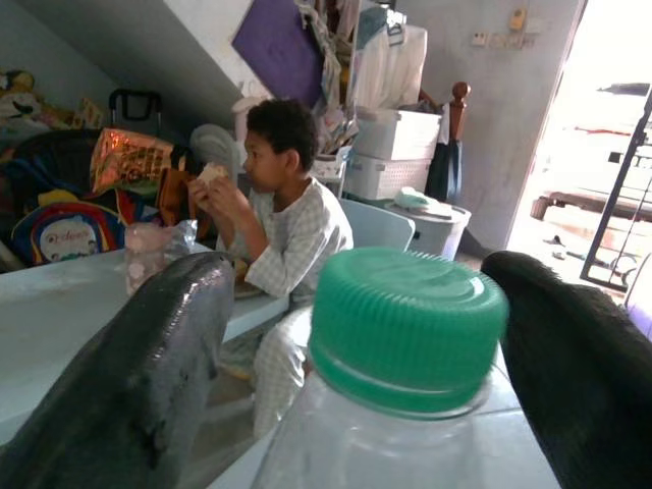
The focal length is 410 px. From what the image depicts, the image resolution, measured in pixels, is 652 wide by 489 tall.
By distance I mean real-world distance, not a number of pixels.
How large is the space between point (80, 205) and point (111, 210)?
3.44 inches

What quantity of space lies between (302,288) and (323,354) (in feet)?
3.643

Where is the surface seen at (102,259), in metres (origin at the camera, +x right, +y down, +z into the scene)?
(-0.631, 0.061, 1.171)

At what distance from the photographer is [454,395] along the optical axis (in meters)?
0.069

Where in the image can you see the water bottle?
[393, 378]

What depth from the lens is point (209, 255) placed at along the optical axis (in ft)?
0.282

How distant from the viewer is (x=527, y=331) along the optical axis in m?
0.079

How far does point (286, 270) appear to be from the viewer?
1.063 m

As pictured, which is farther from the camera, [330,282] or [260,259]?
[260,259]

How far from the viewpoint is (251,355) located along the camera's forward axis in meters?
1.258

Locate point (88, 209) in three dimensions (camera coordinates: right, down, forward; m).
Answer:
(-0.753, -0.089, 1.314)

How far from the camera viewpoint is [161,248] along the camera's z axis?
957mm

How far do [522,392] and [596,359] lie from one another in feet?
0.068

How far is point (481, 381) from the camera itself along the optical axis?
6.8 cm

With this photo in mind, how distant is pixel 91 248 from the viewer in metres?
1.287

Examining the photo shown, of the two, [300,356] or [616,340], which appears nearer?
[616,340]

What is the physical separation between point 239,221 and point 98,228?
1.968 feet
